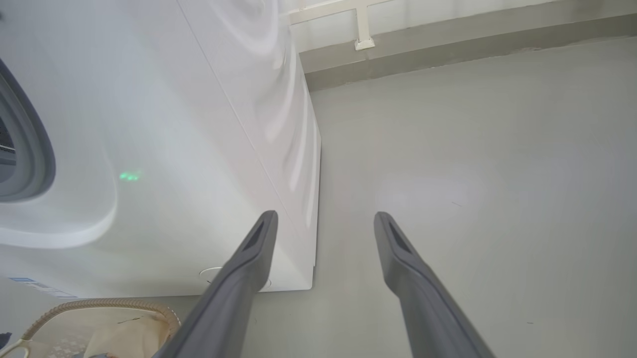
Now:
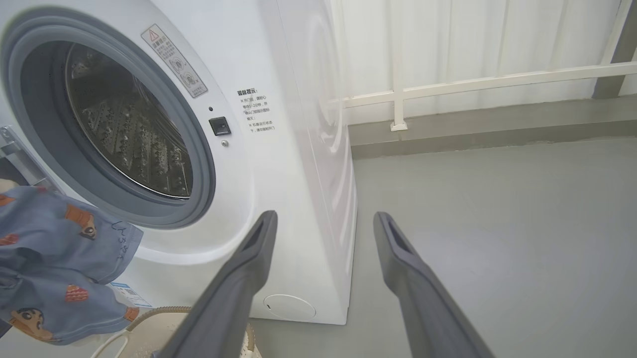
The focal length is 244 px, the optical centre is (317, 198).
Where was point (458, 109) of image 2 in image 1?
[432, 19]
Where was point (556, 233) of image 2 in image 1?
[553, 151]
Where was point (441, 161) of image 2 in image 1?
[415, 82]
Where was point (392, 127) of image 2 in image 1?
[357, 45]
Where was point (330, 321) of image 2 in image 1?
[291, 288]
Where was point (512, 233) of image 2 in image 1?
[502, 156]
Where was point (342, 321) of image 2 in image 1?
[307, 286]
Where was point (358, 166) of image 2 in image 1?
[316, 98]
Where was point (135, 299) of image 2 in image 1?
[52, 291]
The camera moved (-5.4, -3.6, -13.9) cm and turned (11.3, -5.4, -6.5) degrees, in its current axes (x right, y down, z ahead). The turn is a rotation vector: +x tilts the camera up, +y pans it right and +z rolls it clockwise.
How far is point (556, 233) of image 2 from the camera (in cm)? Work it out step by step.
Match in image 1: (553, 151)
Lens distortion: too large to triangulate
Depth by eye ≈ 60.1 cm
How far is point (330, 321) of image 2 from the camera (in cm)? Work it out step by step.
Match in image 1: (291, 288)
Lens distortion: small
Without the rotation = (291, 288) rotated by (-11.3, 5.4, 6.5) degrees = (299, 344)
Parallax in x = 299 − 330 = -31 px
Pixels from centre = 299 − 317 = -18 px
Depth = (focal length × move right − pixels from centre × move ahead) / parallax = (244 × (-5.4) − (-18) × (-13.9)) / (-31) = (-1317.6 − 250.2) / (-31) = -1567.8 / (-31) = 50.6 cm
